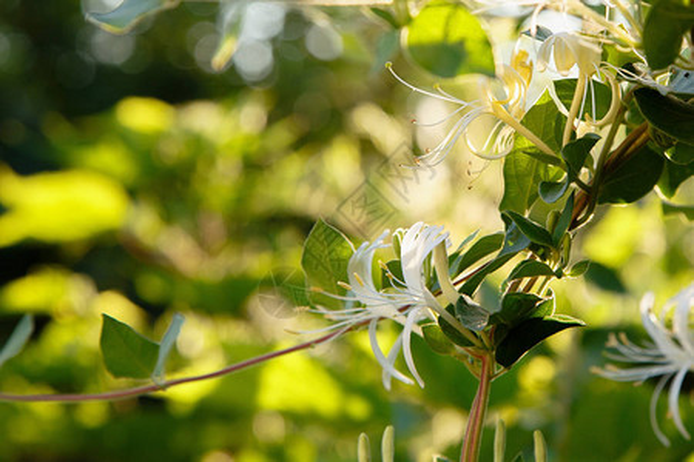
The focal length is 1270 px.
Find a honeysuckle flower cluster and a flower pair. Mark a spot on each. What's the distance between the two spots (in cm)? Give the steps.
Honeysuckle flower cluster: pixel (488, 105), depth ~ 31.1 cm
Flower pair: pixel (392, 299), depth ~ 31.9 cm
Difference in the image plane ~ 5.3 cm
Depth difference = 31.9 - 31.1 = 0.8 cm
Total distance = sqrt(difference in the image plane**2 + depth difference**2) = sqrt(5.3**2 + 0.8**2) = 5.4 cm
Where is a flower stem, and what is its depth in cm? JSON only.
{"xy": [574, 108], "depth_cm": 30.0}
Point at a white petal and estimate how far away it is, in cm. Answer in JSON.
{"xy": [407, 345], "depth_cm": 30.2}
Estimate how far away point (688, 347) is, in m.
0.313
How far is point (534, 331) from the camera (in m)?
0.295
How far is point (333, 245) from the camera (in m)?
0.327
